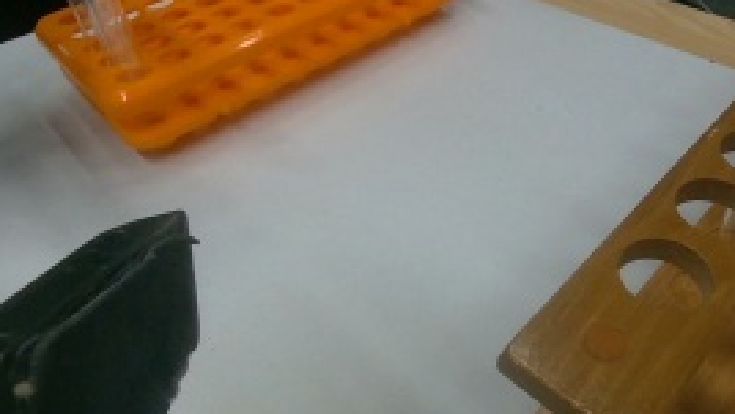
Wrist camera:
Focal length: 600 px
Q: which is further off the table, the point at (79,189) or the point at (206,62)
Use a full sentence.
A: Of the point at (79,189) and the point at (206,62), the point at (206,62) is higher.
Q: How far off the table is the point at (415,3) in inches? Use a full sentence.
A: Measured up from the table, the point at (415,3) is at 0.8 inches.
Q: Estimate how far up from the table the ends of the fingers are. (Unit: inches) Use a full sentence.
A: The fingertips are 4.7 inches off the table.
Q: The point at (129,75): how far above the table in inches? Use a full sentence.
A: Measured up from the table, the point at (129,75) is at 1.9 inches.
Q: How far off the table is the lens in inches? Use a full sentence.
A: The lens's height over the table is 8.0 inches.
